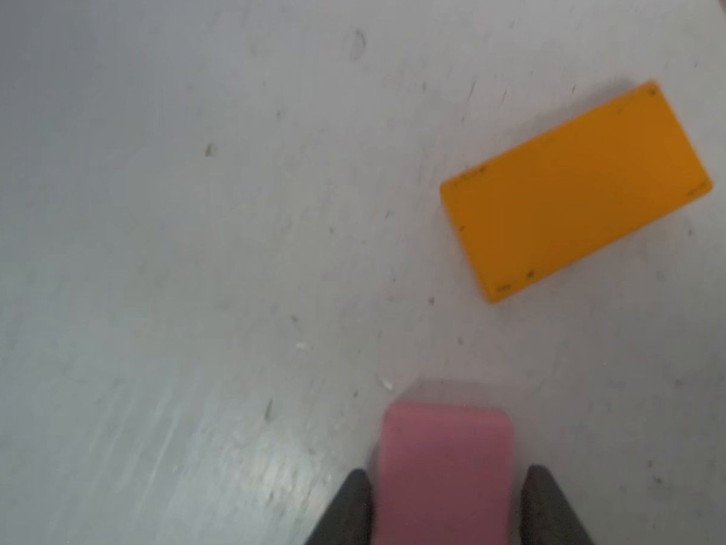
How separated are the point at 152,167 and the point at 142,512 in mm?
79

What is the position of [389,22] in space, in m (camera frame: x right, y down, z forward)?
(0.008, -0.062, 0.104)

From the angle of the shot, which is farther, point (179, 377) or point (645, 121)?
point (179, 377)

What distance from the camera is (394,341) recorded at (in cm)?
9.8

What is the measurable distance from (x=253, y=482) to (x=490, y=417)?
60mm

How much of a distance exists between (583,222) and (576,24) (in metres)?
0.053

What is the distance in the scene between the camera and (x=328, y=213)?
0.104 metres

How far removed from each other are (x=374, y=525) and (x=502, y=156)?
7.6 centimetres

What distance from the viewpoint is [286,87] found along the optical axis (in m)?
0.109

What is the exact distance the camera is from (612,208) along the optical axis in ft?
0.249

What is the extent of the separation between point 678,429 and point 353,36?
0.120 m

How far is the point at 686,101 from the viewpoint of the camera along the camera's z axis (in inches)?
3.36

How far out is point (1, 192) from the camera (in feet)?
0.406

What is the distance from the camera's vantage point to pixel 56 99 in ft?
0.403

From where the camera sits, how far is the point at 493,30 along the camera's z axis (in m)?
0.098

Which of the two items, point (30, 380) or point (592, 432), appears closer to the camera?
point (592, 432)

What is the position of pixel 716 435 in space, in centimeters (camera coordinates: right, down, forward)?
(8.0, 3.5, 7.9)

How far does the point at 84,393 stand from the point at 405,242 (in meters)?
0.086

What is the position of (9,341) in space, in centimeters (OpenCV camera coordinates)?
(-8.5, 1.6, 11.9)

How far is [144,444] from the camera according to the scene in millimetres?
109

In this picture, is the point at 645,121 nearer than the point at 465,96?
Yes
